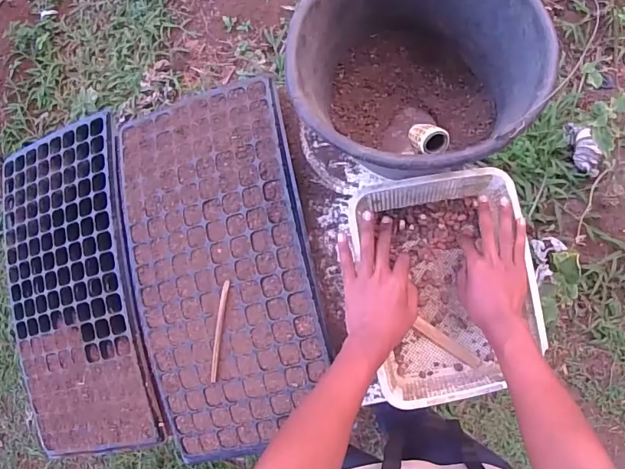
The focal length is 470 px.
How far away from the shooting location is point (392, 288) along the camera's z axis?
55.2 centimetres

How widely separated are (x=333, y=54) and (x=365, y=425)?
1.058 m

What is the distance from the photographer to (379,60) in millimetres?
662

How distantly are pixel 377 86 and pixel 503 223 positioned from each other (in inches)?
10.77

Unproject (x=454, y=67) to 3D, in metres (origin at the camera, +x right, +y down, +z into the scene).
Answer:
(0.208, -0.263, 0.676)

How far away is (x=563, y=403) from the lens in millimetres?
376

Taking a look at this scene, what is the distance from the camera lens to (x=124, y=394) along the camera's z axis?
25.87 inches

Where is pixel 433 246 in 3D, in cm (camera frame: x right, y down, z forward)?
(17.1, 1.7, 64.8)

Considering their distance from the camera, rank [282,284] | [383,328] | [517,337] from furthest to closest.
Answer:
[282,284] > [383,328] > [517,337]

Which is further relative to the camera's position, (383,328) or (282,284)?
(282,284)

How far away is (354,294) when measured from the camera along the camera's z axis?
56.4cm

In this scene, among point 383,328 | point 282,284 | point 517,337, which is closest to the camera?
point 517,337

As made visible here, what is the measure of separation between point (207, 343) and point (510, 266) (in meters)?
0.423

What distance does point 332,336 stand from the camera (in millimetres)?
651

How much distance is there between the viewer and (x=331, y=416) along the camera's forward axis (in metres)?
0.431

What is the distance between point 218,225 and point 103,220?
20.8 centimetres

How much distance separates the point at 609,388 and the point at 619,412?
10.1 centimetres

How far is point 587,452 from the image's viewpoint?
326 mm

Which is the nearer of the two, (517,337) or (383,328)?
(517,337)

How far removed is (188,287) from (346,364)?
0.284 meters

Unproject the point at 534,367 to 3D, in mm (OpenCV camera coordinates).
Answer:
(226, 140, 434)

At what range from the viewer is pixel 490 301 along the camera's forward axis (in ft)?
1.722
